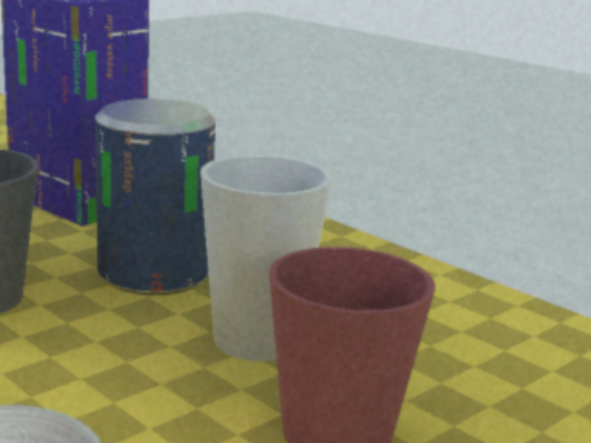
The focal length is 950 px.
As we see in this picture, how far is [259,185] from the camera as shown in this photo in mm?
543

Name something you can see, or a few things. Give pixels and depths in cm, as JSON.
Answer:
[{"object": "cup", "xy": [345, 349], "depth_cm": 40.6}, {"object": "box", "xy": [70, 82], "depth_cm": 66.3}]

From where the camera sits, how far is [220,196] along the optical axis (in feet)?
1.596

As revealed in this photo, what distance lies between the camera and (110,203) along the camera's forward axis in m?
0.574

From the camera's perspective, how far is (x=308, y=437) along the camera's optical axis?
43.4cm

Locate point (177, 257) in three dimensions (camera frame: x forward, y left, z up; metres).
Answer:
(0.582, 0.073, -0.022)

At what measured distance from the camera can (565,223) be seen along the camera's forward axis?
2.871 meters

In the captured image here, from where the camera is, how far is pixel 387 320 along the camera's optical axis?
402 millimetres

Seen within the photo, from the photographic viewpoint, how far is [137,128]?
551 mm

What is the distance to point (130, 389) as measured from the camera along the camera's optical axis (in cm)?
48.2
